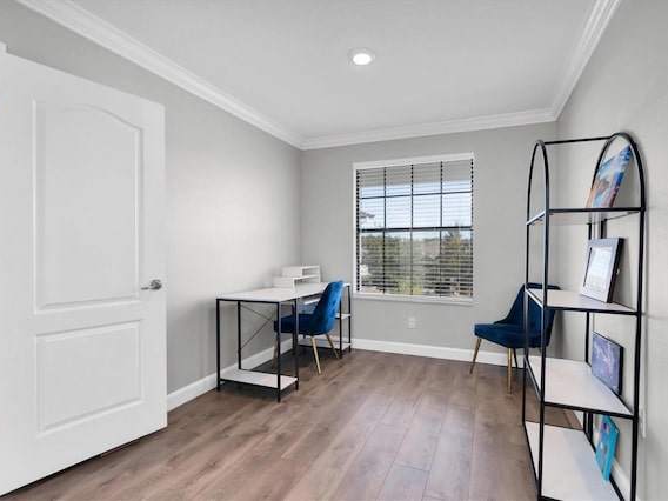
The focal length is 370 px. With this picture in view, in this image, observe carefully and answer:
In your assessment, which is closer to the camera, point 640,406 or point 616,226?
point 640,406

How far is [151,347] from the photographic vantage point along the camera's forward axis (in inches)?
88.4

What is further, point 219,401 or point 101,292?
point 219,401

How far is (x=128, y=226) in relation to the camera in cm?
215

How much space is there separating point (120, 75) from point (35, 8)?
1.61 feet

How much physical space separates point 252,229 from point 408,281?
1.75 meters

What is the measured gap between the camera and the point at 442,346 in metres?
3.79

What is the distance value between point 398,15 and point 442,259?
8.00 feet

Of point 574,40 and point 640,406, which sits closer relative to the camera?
point 640,406

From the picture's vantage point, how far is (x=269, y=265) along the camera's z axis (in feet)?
12.7

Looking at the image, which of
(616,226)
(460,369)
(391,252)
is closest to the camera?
(616,226)

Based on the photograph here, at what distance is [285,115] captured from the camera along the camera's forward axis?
3600 mm

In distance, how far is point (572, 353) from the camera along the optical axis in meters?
2.60

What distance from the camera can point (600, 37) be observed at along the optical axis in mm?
2001

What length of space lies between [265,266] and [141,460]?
80.8 inches

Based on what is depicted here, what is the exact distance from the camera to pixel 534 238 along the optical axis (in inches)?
133

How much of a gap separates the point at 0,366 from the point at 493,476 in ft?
7.87

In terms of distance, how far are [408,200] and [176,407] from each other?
9.51ft

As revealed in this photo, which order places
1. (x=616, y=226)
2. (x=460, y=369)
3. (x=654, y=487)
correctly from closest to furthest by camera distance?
(x=654, y=487) < (x=616, y=226) < (x=460, y=369)

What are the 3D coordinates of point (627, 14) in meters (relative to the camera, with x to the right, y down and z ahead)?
(1.35, -1.08, 1.64)

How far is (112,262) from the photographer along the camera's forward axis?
2081 millimetres

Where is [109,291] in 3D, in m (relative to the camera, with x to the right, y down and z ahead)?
(-1.23, 0.22, 2.07)

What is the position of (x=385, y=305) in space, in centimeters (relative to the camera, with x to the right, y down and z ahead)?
(57, 61, 406)
